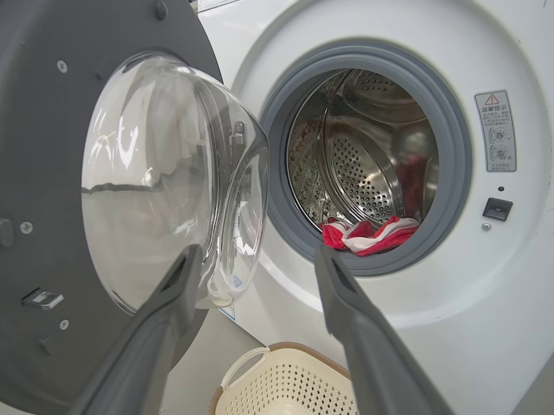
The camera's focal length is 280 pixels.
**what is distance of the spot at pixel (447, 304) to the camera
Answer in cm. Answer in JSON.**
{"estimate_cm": 38.0}

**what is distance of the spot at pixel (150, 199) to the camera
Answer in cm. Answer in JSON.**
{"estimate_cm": 24.4}

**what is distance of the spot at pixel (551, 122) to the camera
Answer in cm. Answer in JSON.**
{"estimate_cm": 27.0}

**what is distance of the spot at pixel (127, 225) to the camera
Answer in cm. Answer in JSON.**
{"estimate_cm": 22.8}

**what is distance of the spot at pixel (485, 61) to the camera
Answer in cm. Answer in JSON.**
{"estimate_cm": 30.4}

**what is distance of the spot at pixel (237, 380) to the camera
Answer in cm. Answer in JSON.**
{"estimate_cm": 47.1}

